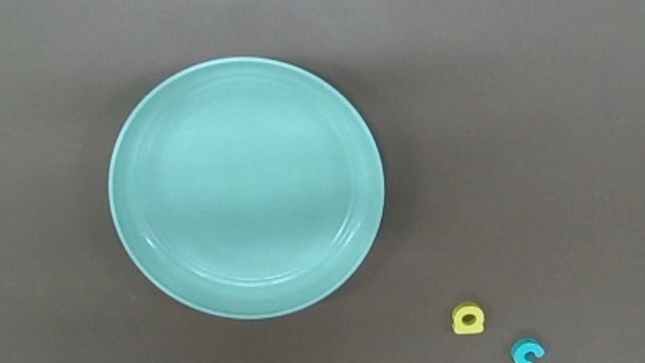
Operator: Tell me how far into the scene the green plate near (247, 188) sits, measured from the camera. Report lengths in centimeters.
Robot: 47.5
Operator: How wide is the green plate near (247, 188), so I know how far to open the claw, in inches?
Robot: 7.8
